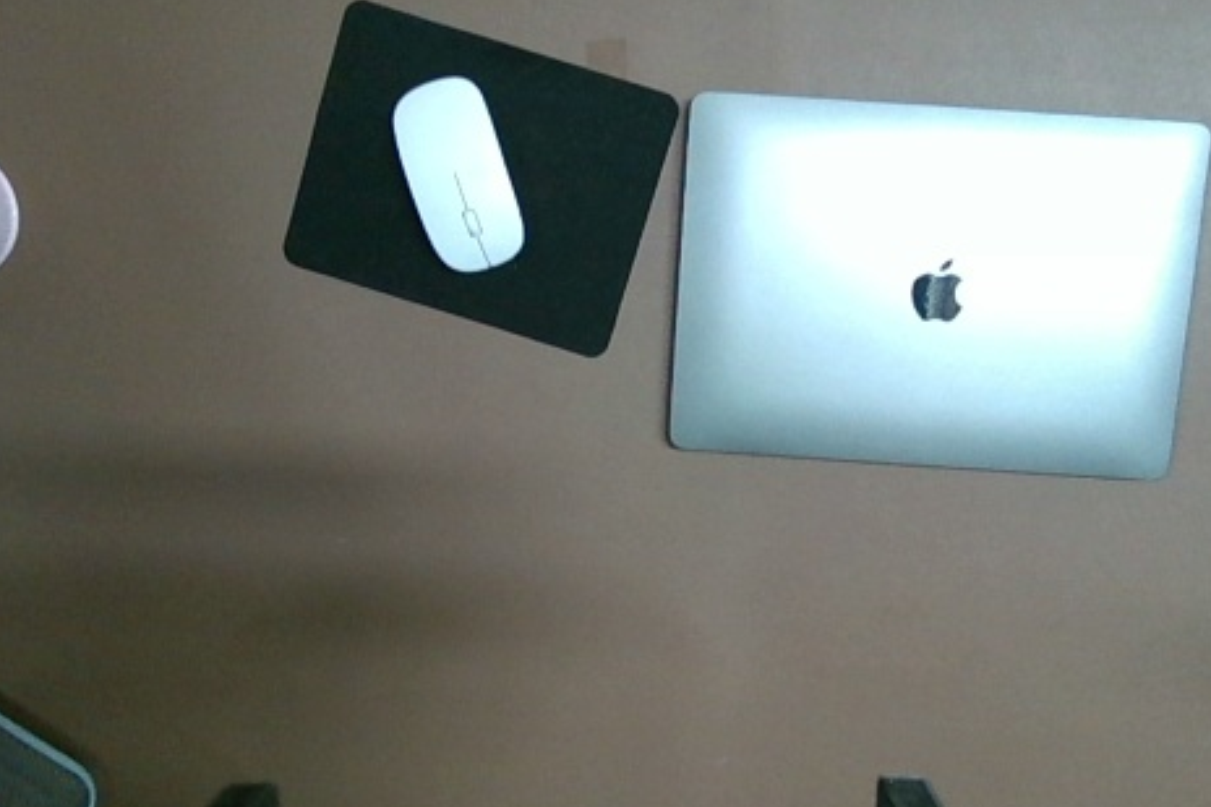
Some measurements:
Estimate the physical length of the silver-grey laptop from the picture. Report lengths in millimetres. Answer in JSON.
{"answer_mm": 302}
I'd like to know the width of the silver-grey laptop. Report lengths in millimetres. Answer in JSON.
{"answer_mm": 209}
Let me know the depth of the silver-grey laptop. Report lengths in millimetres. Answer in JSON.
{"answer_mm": 598}
